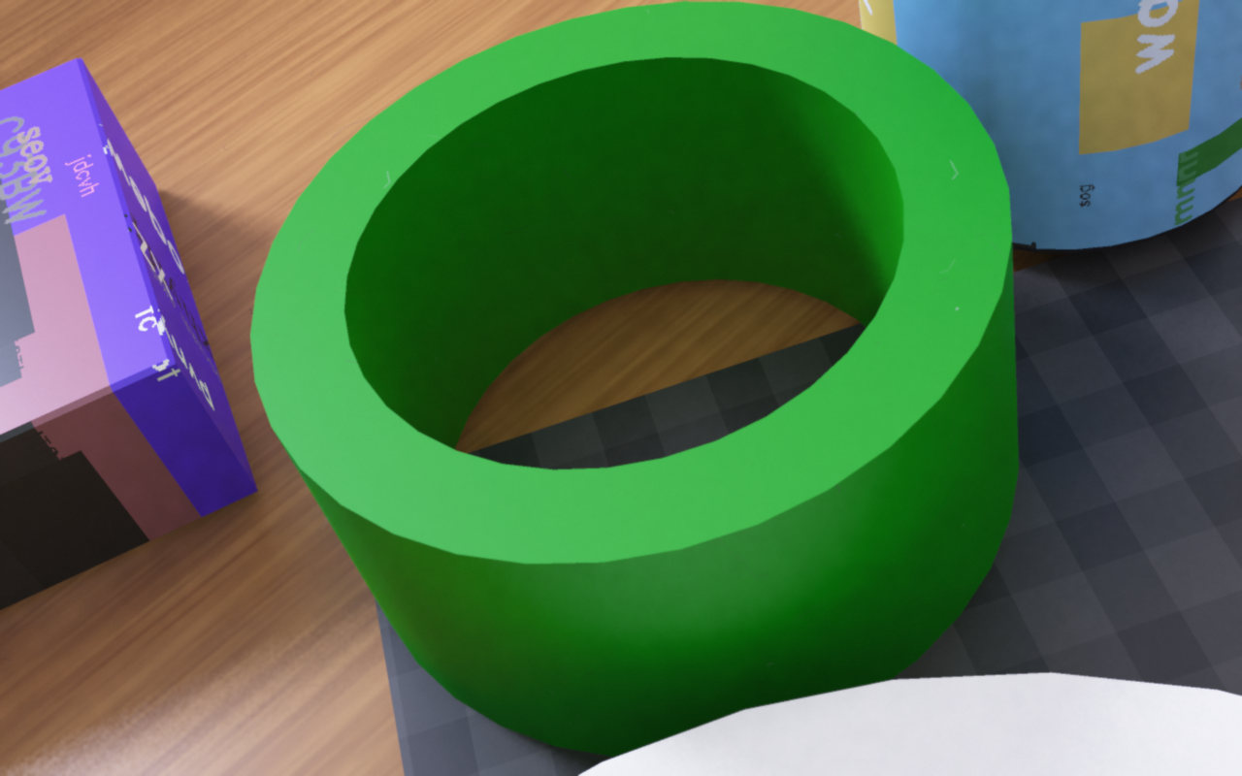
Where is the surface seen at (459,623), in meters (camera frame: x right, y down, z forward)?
(-0.020, 0.030, 0.198)

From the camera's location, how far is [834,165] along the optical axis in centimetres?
23.1

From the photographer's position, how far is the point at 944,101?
214 millimetres

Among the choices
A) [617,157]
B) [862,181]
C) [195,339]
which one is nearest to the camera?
[862,181]

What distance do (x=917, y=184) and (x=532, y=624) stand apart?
75 millimetres

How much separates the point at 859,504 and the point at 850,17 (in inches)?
6.08

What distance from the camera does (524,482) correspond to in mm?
186

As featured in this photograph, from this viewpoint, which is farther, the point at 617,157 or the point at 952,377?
the point at 617,157

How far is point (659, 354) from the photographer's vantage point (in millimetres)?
262

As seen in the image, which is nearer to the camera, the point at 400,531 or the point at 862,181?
the point at 400,531

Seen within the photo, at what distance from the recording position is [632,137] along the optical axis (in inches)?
9.64

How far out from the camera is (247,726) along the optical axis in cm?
23.2

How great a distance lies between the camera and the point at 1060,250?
25.0 cm

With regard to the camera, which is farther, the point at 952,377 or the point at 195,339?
the point at 195,339

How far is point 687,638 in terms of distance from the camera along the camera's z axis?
0.622ft

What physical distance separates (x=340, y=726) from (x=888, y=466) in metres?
0.095

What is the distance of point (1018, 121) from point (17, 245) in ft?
0.533

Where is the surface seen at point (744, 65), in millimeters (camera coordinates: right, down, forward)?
(18, -47, 228)

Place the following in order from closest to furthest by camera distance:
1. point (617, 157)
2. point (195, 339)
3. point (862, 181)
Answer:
1. point (862, 181)
2. point (617, 157)
3. point (195, 339)

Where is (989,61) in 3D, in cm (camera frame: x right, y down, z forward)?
(5.3, -4.7, 22.6)

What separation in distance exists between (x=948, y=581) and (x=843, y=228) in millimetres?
60

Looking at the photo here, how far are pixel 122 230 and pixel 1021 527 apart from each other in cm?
15.0

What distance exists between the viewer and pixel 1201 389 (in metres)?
0.233
